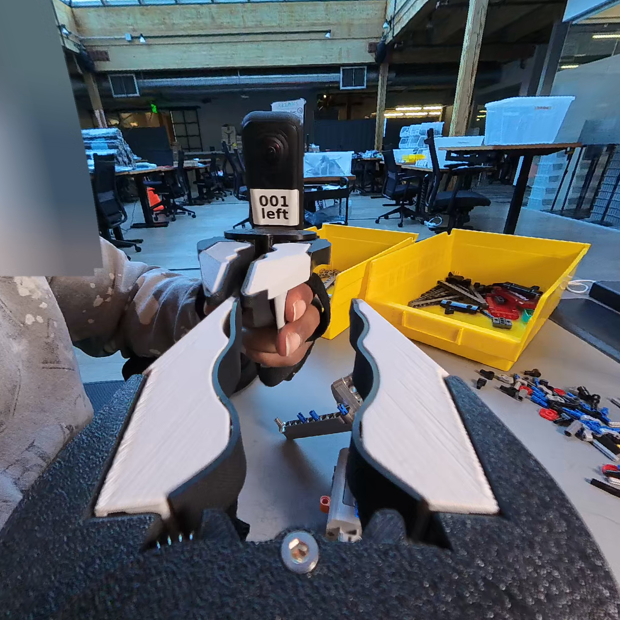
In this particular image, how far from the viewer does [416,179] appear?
15.424 ft

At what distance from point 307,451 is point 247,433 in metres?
0.06

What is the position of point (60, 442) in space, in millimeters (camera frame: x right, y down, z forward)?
(-200, 108, 252)

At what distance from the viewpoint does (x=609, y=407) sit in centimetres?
34.8

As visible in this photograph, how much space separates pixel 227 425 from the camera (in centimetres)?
7.5

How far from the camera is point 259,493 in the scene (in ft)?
0.84

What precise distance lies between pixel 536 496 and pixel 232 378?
80 mm

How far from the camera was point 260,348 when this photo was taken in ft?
0.80

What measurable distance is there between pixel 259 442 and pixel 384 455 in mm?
264

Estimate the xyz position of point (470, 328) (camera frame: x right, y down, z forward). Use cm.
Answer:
(18.9, 2.5, 40.1)

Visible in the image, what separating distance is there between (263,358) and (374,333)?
15.3 cm

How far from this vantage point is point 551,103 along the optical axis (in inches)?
116.22

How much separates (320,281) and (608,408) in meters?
0.34

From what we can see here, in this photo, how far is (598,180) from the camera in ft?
15.63

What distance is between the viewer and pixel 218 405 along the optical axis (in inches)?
3.18

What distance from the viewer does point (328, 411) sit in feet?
1.14

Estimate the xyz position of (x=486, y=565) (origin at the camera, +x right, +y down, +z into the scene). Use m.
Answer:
(0.028, 0.041, 0.051)
